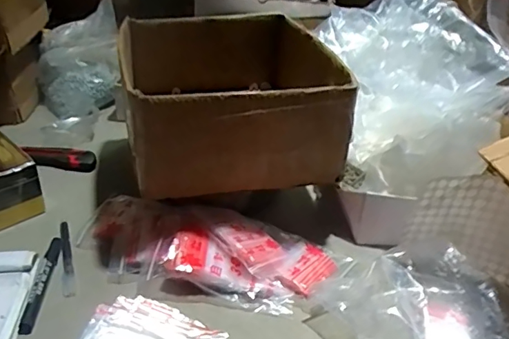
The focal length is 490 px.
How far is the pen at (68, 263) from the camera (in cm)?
58.0
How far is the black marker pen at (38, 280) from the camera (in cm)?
54.1
